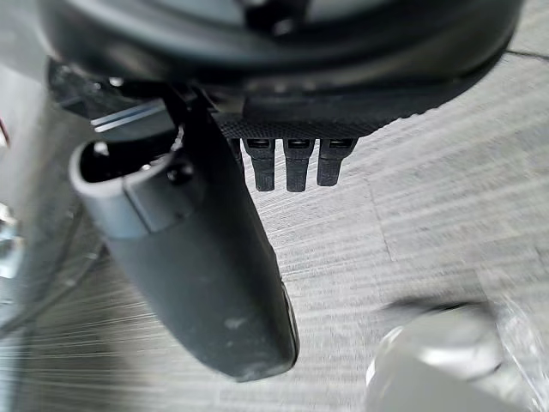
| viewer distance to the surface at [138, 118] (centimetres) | 4.9 |
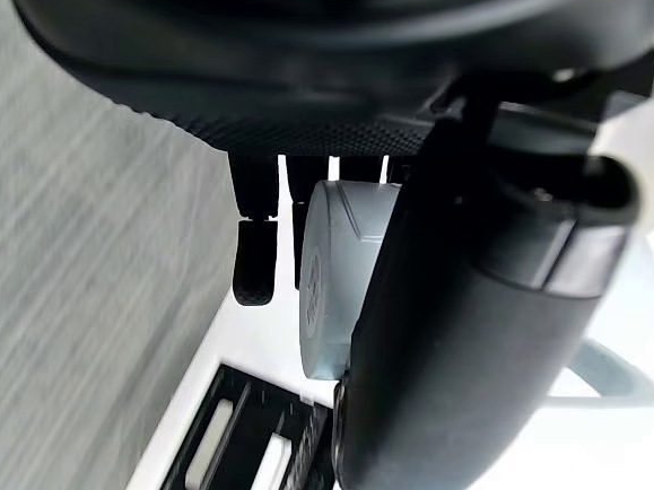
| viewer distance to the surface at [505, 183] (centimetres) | 3.8 |
